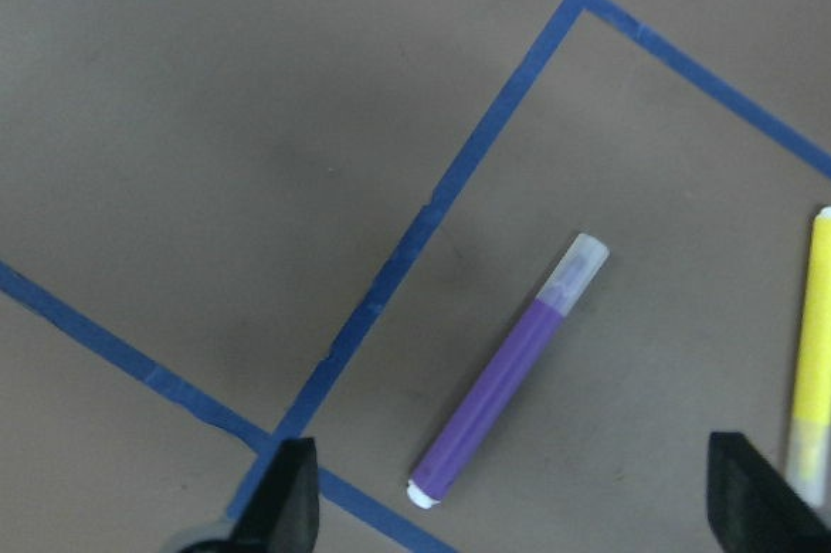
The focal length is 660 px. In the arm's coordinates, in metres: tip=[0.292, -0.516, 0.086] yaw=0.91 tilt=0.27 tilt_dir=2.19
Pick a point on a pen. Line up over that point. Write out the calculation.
Pen: at (508, 386)
Going straight down, the gripper lands at: (473, 397)
Offset right in the image ≈ 0.015 m
Offset up in the image ≈ 0.004 m
Image right, in the arm's axes = (cos(yaw), sin(yaw)) = (cos(0.91), sin(0.91)) = (0.614, 0.790)
Image up, in the arm's axes = (-sin(yaw), cos(yaw)) = (-0.790, 0.614)
Move = offset right * image right + offset up * image up = 0.015 * (0.614, 0.790) + 0.004 * (-0.790, 0.614) = (0.006, 0.014) m
Goal = tip + move = (0.292, -0.516) + (0.006, 0.014) = (0.298, -0.502) m
Distance to move = sqrt(0.006^2 + 0.014^2) = 0.015 m
Lined up to begin with (within 0.02 m)? 0.015 < 0.02, so yes
